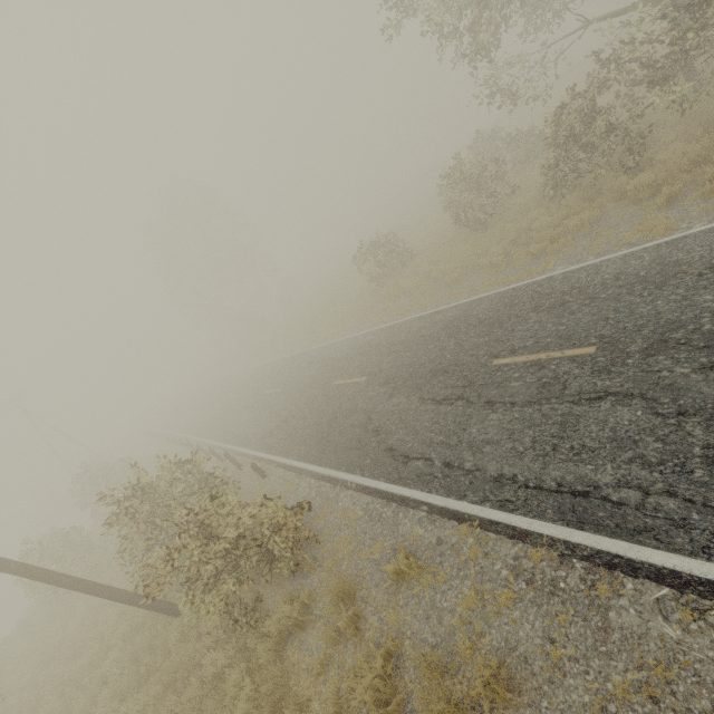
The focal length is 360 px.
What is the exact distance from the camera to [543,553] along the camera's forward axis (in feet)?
16.6

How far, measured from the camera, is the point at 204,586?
6930mm

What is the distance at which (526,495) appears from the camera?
5719 mm

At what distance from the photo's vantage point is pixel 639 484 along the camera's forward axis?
4758 mm

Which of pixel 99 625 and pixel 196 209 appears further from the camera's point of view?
pixel 196 209

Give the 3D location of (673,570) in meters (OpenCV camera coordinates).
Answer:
(3.54, 2.39, 3.99)

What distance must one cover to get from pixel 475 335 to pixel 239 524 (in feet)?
25.0

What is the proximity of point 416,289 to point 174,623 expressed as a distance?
1504cm

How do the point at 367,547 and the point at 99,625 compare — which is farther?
the point at 99,625

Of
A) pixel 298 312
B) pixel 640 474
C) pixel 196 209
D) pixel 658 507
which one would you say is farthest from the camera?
pixel 196 209

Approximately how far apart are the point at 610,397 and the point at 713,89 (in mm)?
13531

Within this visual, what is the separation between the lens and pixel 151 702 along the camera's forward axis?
7.73 metres

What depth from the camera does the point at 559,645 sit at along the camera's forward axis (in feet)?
14.0

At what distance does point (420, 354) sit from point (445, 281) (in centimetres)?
472

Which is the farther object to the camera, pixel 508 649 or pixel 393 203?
pixel 393 203

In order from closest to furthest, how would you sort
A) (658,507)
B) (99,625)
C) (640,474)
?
(658,507)
(640,474)
(99,625)

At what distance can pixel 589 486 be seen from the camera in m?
5.16

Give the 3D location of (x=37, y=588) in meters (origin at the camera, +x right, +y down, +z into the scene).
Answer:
(-14.58, 10.56, 16.28)

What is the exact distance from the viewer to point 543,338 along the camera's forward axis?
8109mm

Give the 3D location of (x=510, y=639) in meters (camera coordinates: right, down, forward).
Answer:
(1.98, 3.66, 4.62)

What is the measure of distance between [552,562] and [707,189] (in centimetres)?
932
